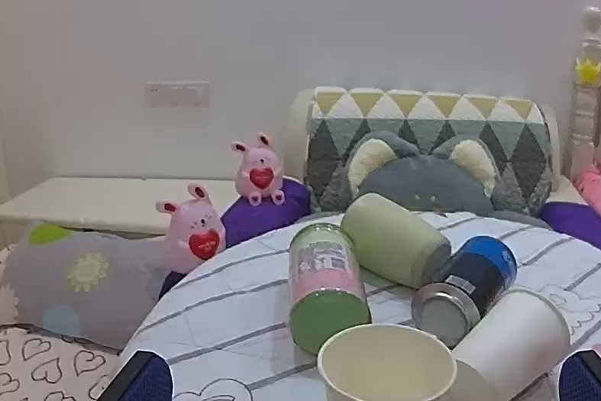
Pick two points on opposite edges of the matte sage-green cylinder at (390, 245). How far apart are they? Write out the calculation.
Real span ≈ 7.0 cm
Edges: (376, 273), (410, 211)
Apparent span = √((410 - 376)² + (273 - 211)²) = 71 px
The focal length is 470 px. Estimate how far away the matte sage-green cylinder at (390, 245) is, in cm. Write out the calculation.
Depth = focal length × real span / apparent span = 470 × 7.0 / 71 = 46.3 cm
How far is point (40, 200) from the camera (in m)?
1.326
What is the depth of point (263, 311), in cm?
41.4
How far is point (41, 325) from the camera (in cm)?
94.7
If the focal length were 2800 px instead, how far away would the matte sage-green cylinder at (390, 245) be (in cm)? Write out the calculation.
Depth = focal length × real span / apparent span = 2800 × 7.0 / 71 = 276.1 cm
